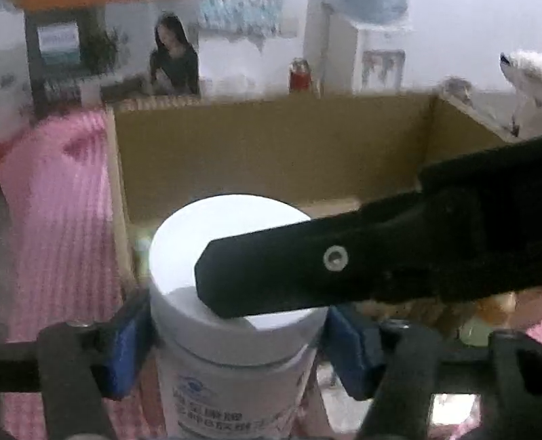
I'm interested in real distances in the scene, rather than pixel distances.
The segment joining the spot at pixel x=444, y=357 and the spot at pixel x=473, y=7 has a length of 2.315 metres.
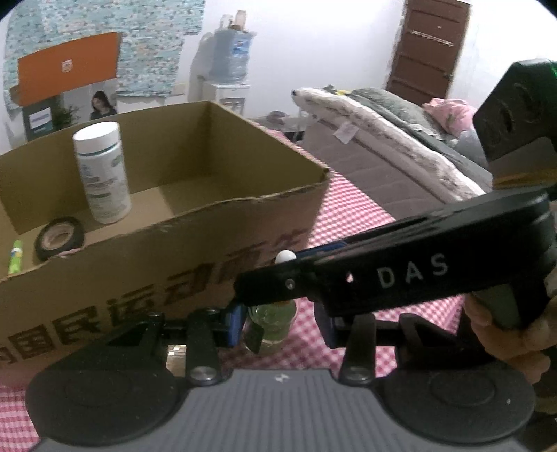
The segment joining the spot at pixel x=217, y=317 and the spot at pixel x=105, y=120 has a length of 0.268 metres.
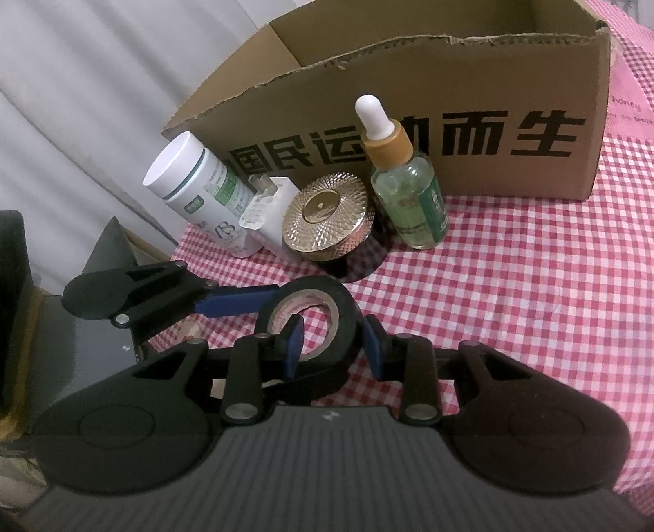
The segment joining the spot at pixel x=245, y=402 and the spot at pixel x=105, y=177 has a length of 1.147 metres.
